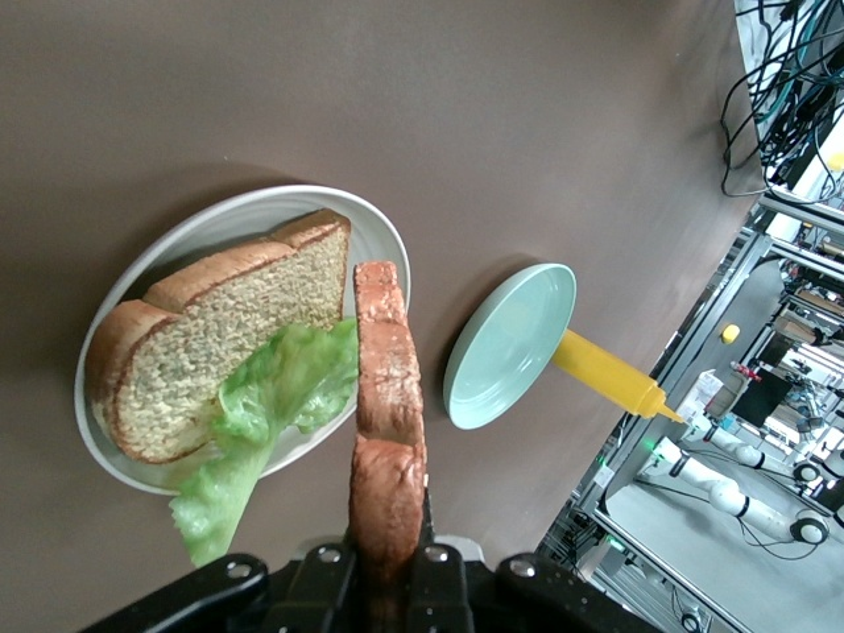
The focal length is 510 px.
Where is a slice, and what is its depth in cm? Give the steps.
Pixel: (162, 355)
Endpoints: (104, 428), (335, 213)
Span in the image = √((335 − 104)² + (428 − 213)²) = 316 px
True span ≈ 14.4 cm
Distance from the camera = focal length × true span / span in the image = 510 × 14.4 / 316 = 23.2 cm
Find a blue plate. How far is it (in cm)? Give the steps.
Pixel: (508, 342)
Endpoints: (451, 419), (563, 265)
Span in the image = √((563 − 451)² + (419 − 265)²) = 190 px
True span ≈ 18.9 cm
Distance from the camera = focal length × true span / span in the image = 510 × 18.9 / 190 = 50.7 cm
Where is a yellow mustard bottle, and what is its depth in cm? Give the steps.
Pixel: (628, 388)
Endpoints: (611, 400), (631, 367)
Span in the image = √((631 − 611)² + (400 − 367)²) = 39 px
True span ≈ 4.5 cm
Distance from the camera = focal length × true span / span in the image = 510 × 4.5 / 39 = 58.8 cm
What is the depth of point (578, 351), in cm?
61.9
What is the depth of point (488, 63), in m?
0.320
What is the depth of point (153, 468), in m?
0.262
